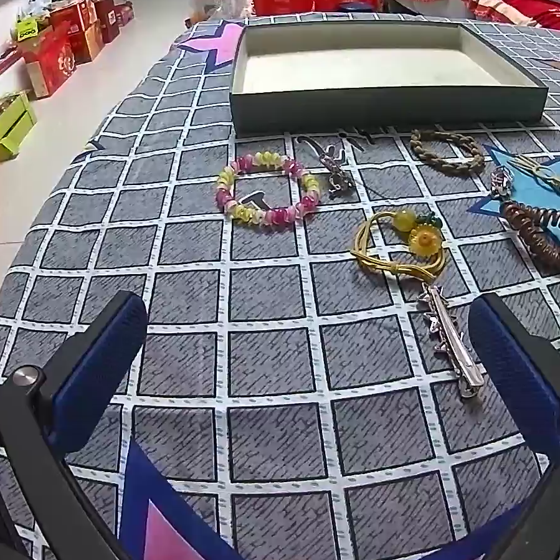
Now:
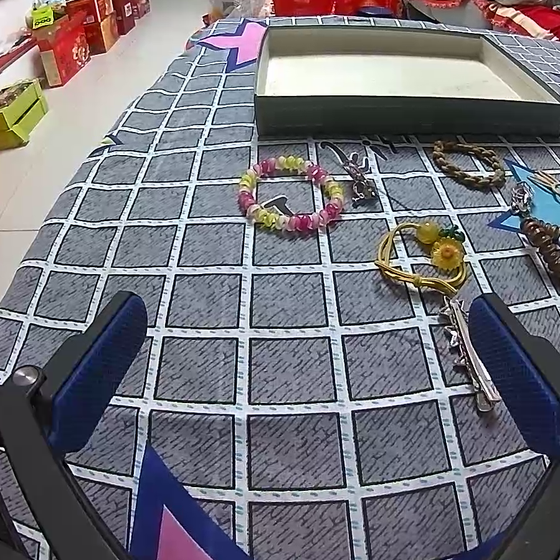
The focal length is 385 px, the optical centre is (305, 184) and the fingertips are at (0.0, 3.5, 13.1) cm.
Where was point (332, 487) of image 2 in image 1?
[314, 478]
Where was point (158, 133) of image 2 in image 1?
[138, 136]
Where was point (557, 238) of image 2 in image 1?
[538, 220]
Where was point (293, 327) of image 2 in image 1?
[271, 320]
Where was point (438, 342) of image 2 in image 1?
[417, 329]
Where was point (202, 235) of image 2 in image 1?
[182, 234]
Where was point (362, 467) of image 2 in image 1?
[343, 457]
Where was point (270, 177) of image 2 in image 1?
[248, 174]
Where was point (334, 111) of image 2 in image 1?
[311, 105]
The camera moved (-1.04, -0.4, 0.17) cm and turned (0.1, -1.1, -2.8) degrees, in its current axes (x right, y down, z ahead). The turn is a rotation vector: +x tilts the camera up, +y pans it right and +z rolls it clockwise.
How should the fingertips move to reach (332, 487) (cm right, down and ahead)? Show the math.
Match in image 1: (314, 478)
Lens distortion: too large to triangulate
Depth by eye ≈ 11.5 cm
Right of the camera ≈ 1.0 cm
Down from the camera ≈ 11.8 cm
Offset = (right, down, depth) - fingertips = (1.0, 11.8, 11.5) - (0.0, 3.5, 13.1) = (1.0, 8.3, -1.6) cm
If I closed now, would that point be between the fingertips? no
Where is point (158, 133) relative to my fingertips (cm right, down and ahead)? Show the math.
Match in image 1: (138, 136)
Lens distortion: too large to triangulate
Depth by eye ≈ 32.1 cm
Right of the camera ≈ -13.0 cm
Down from the camera ≈ -4.5 cm
Offset = (right, down, depth) - fingertips = (-13.0, -4.5, 32.1) - (0.0, 3.5, 13.1) = (-13.0, -8.0, 19.0) cm
If I closed now, would that point be between the fingertips? no
